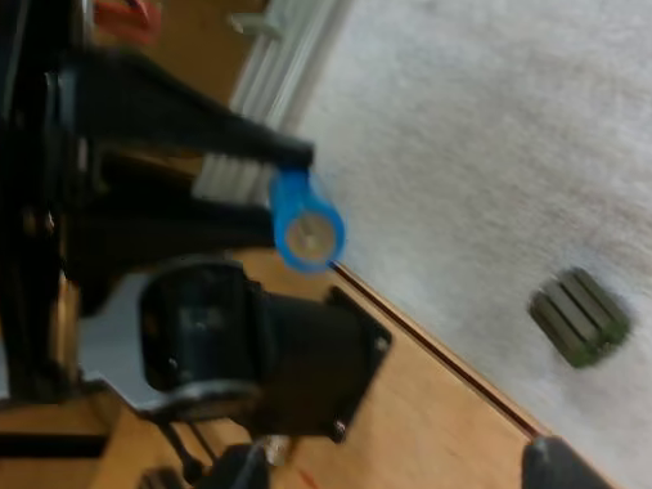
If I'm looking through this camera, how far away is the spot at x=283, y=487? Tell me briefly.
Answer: Seen from the camera, the spot at x=283, y=487 lies at a depth of 24.0 inches.
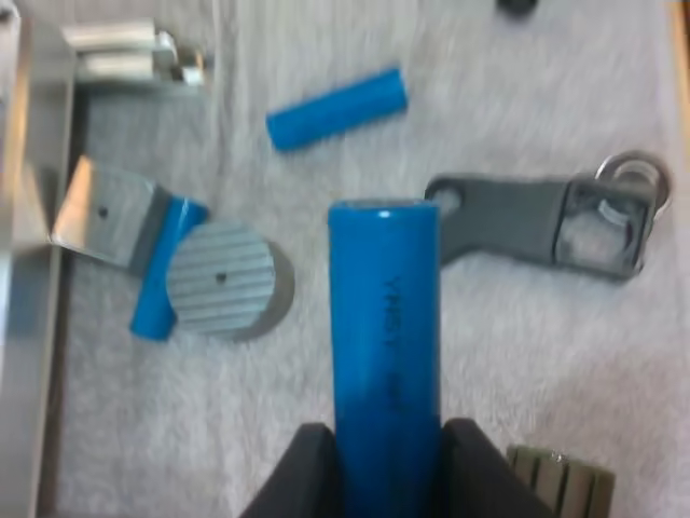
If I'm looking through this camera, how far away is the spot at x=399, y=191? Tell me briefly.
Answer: Seen from the camera, the spot at x=399, y=191 lies at a depth of 11.8 inches.
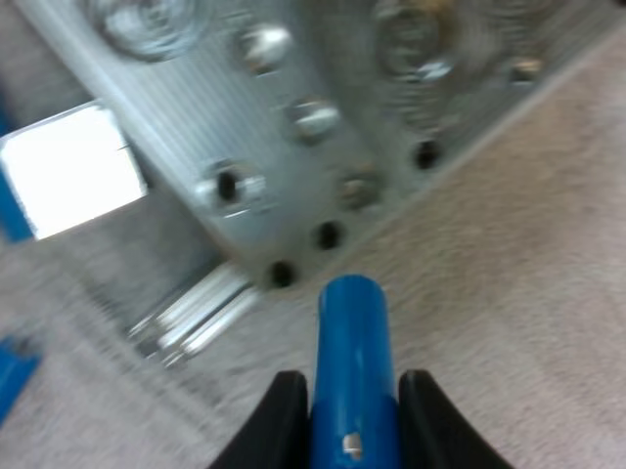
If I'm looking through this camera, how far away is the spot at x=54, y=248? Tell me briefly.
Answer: Seen from the camera, the spot at x=54, y=248 lies at a depth of 10.1 inches.
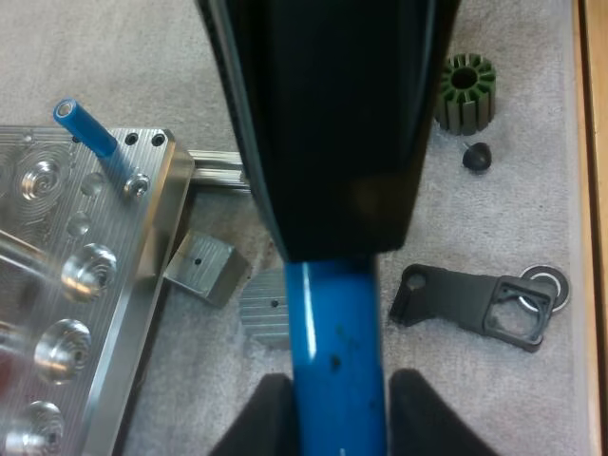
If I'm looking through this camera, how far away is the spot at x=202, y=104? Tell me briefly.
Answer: Seen from the camera, the spot at x=202, y=104 lies at a depth of 19.2 inches.
